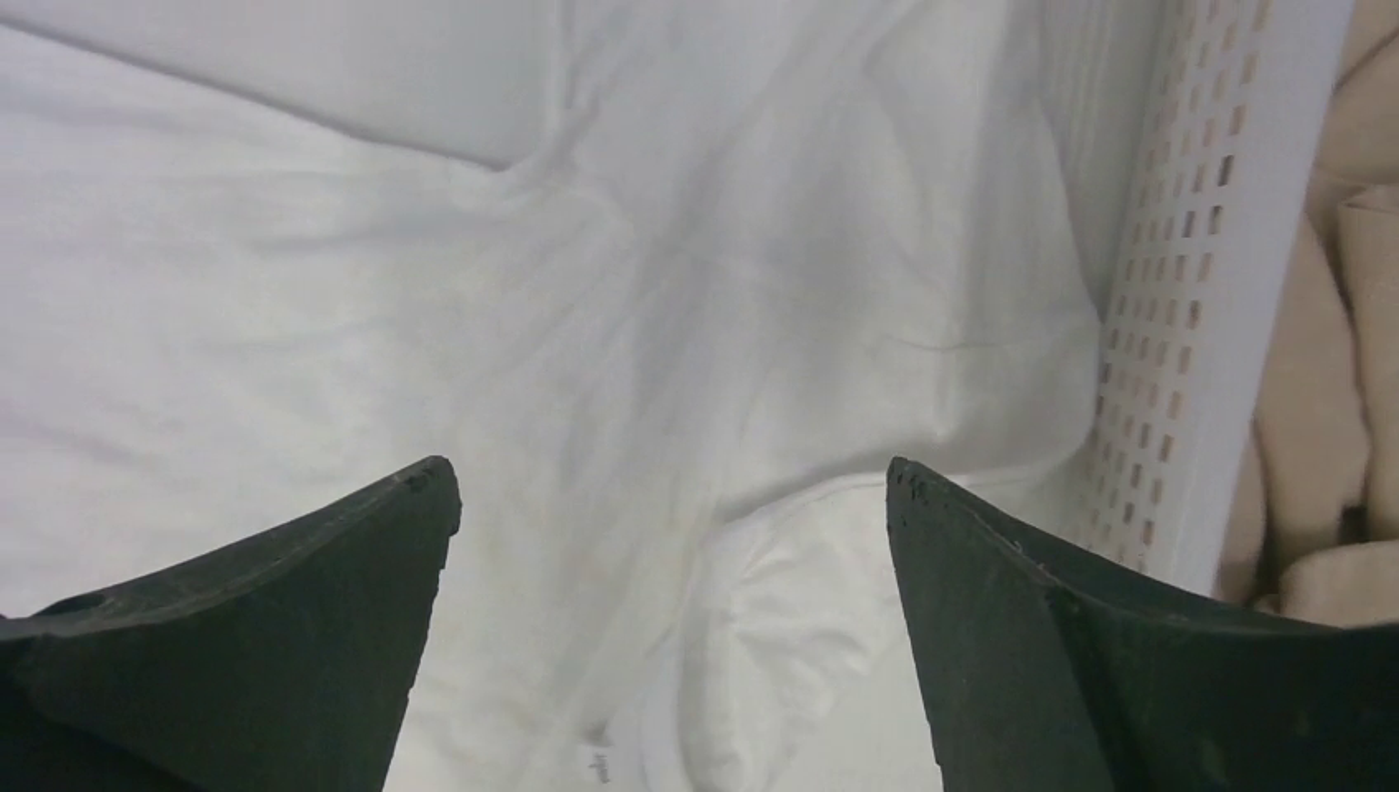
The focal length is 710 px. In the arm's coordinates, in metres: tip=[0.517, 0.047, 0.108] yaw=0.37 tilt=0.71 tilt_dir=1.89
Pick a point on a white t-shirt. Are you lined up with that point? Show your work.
White t-shirt: pixel (744, 301)
Where the gripper would land if it went straight down: (664, 402)
Gap right in the image ≈ 0.026 m
Gap up in the image ≈ 0.034 m
Image right, in the arm's axes = (cos(yaw), sin(yaw)) = (cos(0.37), sin(0.37)) = (0.932, 0.362)
Image up, in the arm's axes = (-sin(yaw), cos(yaw)) = (-0.362, 0.932)
Move = gap right * image right + gap up * image up = 0.026 * (0.932, 0.362) + 0.034 * (-0.362, 0.932) = (0.012, 0.041) m
New position = tip + move = (0.517, 0.047) + (0.012, 0.041) = (0.529, 0.088) m
Length of the move = sqrt(0.012^2 + 0.041^2) = 0.043 m
Lined up (within 0.02 m)? 0.043 >= 0.02, so no
